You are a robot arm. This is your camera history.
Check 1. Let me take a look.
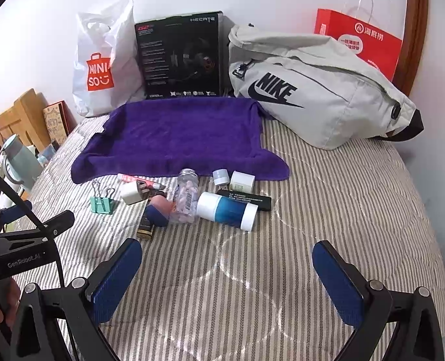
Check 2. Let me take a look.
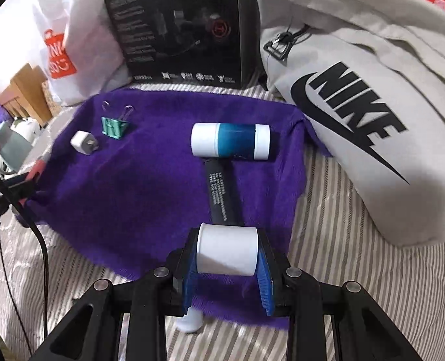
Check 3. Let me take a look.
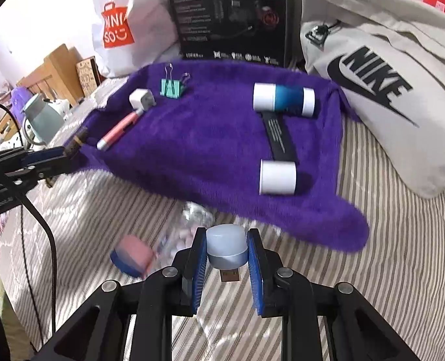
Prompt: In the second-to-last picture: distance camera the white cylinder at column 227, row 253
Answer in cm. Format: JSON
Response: {"value_cm": 10.1}

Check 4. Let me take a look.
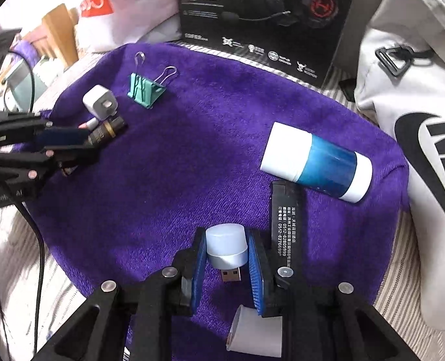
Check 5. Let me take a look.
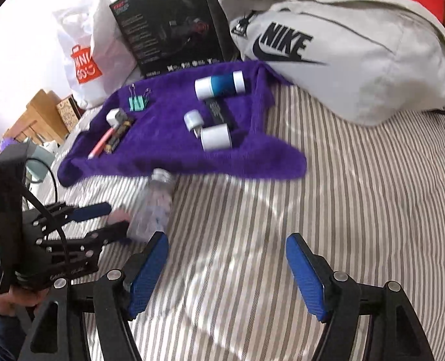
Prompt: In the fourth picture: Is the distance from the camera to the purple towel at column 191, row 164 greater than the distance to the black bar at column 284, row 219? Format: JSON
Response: {"value": true}

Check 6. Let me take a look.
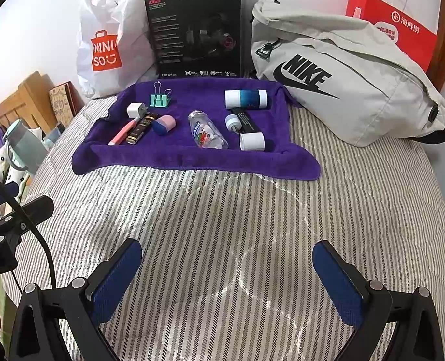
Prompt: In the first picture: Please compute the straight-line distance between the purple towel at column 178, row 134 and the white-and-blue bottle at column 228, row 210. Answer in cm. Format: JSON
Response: {"value_cm": 22.5}

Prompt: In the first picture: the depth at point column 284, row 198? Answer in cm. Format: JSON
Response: {"value_cm": 29.5}

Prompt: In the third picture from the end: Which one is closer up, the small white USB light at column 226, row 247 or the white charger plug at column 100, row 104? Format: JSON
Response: {"value": "small white USB light"}

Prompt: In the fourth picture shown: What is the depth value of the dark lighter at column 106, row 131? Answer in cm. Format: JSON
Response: {"value_cm": 16.0}

